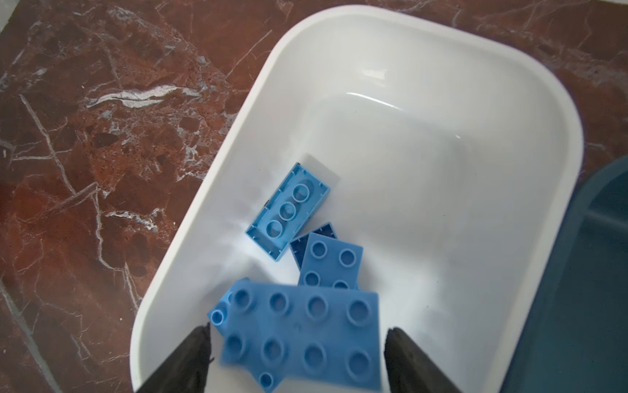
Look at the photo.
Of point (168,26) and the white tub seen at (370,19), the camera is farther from point (168,26).
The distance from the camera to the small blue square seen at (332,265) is 14.0 centimeters.
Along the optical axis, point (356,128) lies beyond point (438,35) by 5.8 centimeters.
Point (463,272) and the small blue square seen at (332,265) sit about 7.6 centimeters from each other.
